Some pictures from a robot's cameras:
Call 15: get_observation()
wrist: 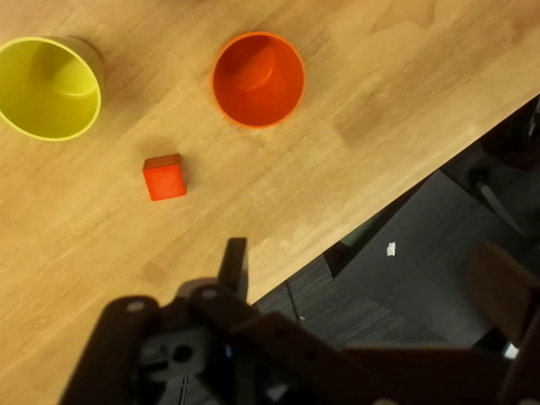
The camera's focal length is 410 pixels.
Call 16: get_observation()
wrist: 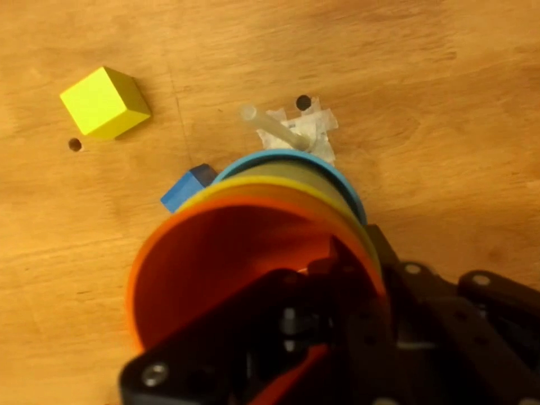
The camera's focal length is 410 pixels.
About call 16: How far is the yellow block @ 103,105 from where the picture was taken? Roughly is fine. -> 10 in.
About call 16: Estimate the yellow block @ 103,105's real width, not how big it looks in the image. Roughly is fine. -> 2 in.
